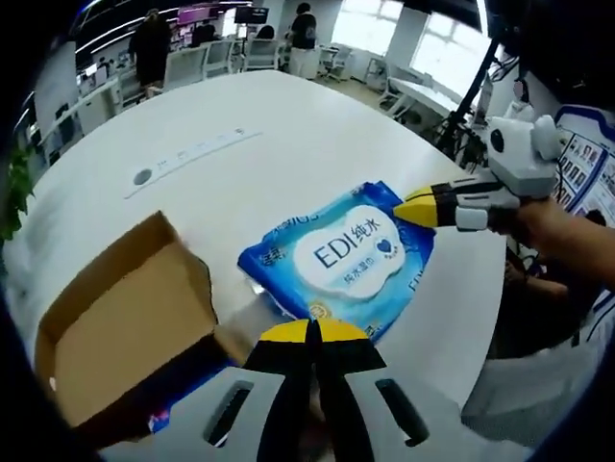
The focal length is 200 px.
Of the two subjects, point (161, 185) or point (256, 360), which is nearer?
point (256, 360)

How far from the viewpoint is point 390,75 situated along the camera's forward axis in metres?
3.170

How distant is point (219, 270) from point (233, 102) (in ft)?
1.589

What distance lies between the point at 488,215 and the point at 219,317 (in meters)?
0.268

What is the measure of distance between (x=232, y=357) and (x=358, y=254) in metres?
0.120

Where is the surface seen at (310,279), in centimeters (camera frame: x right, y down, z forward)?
(-0.3, 3.5, 14.0)

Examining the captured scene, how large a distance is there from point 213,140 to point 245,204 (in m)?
0.191

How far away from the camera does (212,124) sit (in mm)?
368

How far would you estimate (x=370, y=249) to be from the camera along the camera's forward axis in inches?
6.57

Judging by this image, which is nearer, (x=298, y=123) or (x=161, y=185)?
(x=161, y=185)

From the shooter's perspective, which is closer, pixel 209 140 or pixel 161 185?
pixel 161 185

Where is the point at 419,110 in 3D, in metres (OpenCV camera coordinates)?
(1.187, -1.345, 1.786)

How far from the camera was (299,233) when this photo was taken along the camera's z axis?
0.530 ft

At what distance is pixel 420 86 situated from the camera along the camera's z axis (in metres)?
1.851

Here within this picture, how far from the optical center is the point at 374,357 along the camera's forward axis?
0.065 meters

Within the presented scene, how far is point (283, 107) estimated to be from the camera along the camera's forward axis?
462 millimetres

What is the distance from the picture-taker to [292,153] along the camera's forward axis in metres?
0.340

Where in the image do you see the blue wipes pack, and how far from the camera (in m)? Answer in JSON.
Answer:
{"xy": [338, 258], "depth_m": 0.156}
